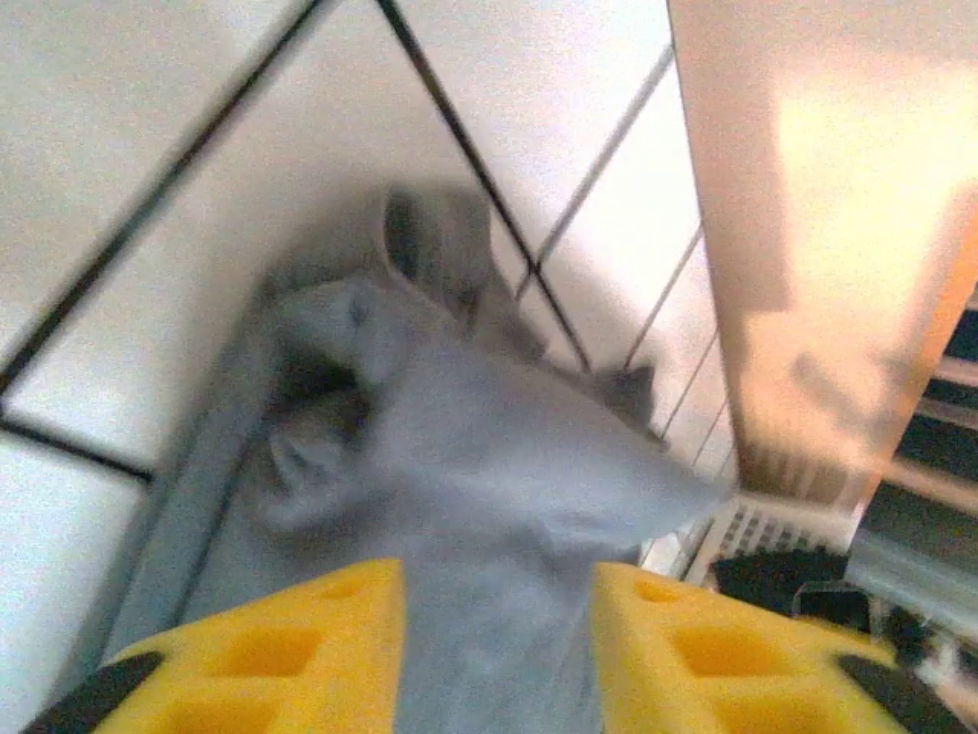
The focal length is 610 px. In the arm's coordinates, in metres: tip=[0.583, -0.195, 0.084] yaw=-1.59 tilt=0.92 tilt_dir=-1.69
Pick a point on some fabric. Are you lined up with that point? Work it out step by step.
Fabric: at (382, 416)
Going straight down, the gripper lands at: (284, 458)
Offset right in the picture ≈ 0.020 m
Offset up in the picture ≈ 0.003 m
Picture right, in the arm's axes = (cos(yaw), sin(yaw)) = (cos(-1.59), sin(-1.59)) = (-0.019, -1.000)
Picture up, in the arm's axes = (-sin(yaw), cos(yaw)) = (1.000, -0.019)
Move = offset right × picture right + offset up × picture up = 0.020 × (-0.019, -1.000) + 0.003 × (1.000, -0.019) = (0.003, -0.020) m
Target = tip + move = (0.583, -0.195) + (0.003, -0.020) = (0.586, -0.215) m
Length of the move = √(0.003² + (-0.020)²) = 0.02022 m
Lined up (within 0.02 m)? 0.02022 ≥ 0.02, so no
